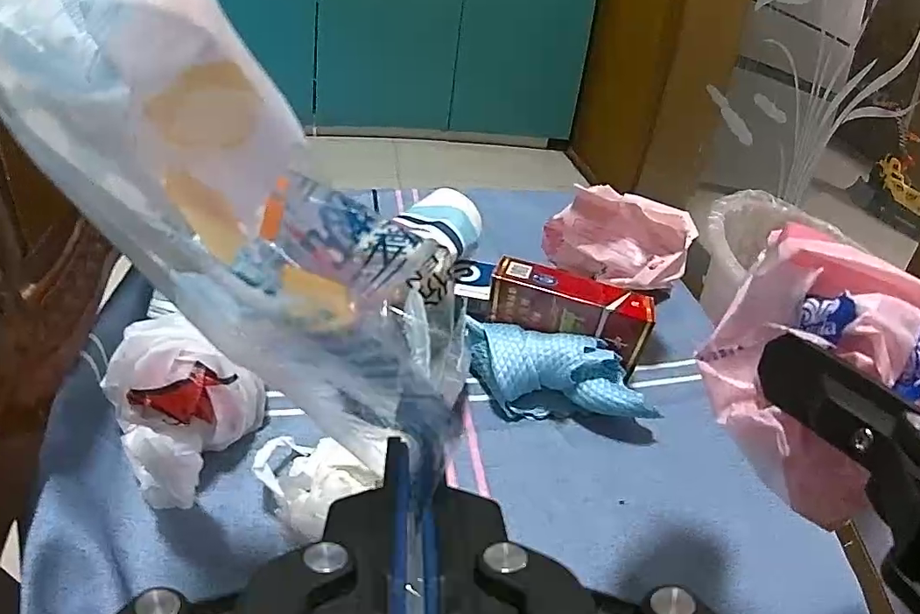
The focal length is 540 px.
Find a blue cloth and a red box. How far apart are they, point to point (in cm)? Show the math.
Blue cloth: at (638, 504), depth ≈ 23.9 cm
Red box: at (530, 295), depth ≈ 28.4 cm
Difference across the image ≈ 11.6 cm
Depth difference = 28.4 − 23.9 = 4.5 cm
Distance = √(difference across the image² + depth difference²) = √(11.6² + 4.5²) = 12.4 cm
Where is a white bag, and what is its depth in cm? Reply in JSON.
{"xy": [180, 402], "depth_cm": 20.8}
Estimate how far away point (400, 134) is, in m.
1.646
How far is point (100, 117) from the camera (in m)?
0.073
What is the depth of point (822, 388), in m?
0.097
